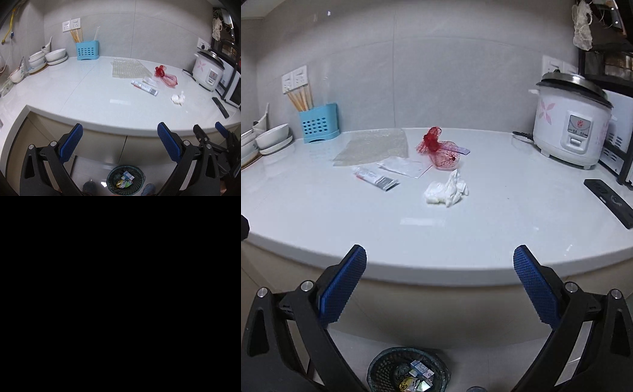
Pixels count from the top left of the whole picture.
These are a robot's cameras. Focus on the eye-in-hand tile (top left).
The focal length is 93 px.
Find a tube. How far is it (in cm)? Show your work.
Pixel: (144, 88)
Opposite edges: (131, 80), (157, 93)
Size in pixels = sqrt((157 - 131)^2 + (93 - 80)^2) = 29 px
Real size: about 11.0 cm
Depth = focal length * real size / size in pixels = 93 * 11.0 / 29 = 35.3 cm
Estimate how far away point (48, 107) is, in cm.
23.7
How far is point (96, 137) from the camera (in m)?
0.305
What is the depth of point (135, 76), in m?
0.406
